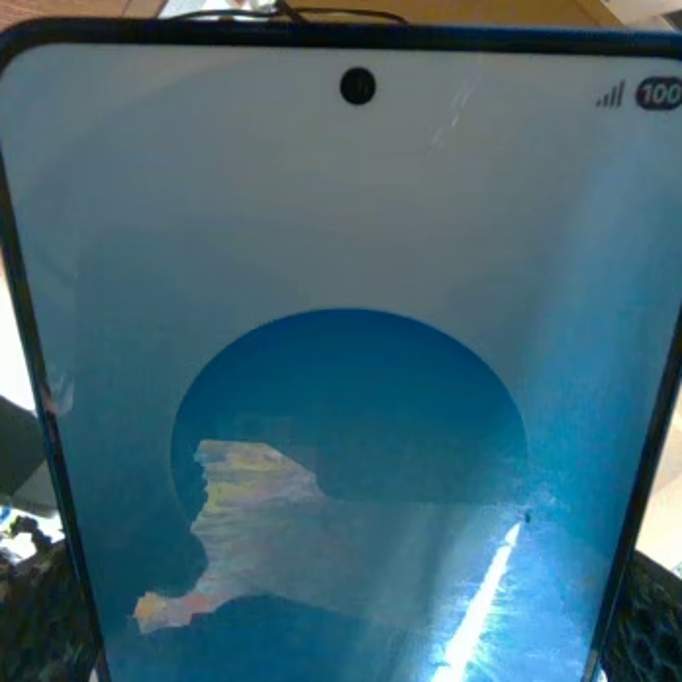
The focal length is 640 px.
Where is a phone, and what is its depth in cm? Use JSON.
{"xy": [363, 228], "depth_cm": 6.8}
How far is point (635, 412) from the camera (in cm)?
7.7
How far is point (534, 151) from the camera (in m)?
0.064
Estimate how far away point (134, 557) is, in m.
0.087
